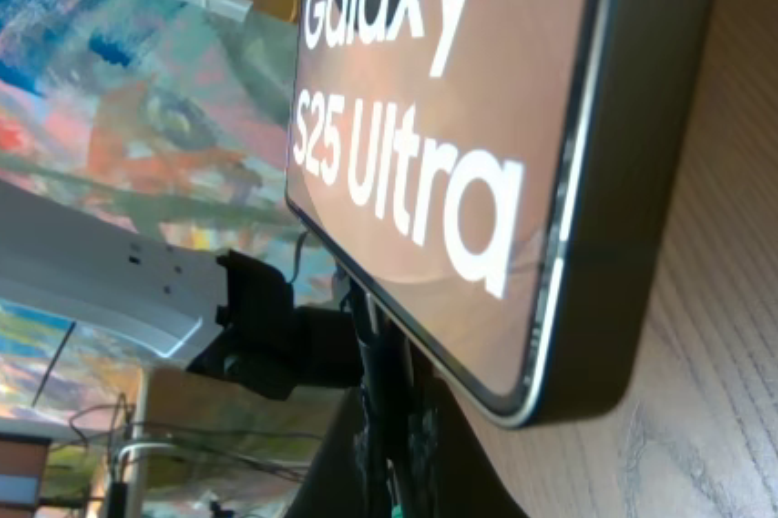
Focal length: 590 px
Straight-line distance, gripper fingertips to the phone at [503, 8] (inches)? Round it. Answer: 3 in
